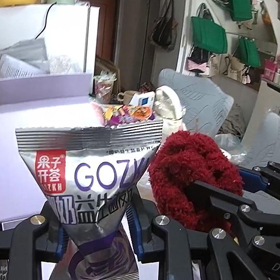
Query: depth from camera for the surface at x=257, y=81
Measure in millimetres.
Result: 2197 mm
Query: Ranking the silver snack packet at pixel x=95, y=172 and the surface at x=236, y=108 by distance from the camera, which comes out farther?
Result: the surface at x=236, y=108
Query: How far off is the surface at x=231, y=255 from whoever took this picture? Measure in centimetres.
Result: 6.2 cm
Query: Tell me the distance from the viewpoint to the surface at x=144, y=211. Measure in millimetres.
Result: 89 mm
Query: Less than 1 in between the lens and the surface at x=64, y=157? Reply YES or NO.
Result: NO
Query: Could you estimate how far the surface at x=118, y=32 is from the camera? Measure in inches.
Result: 130.3 in
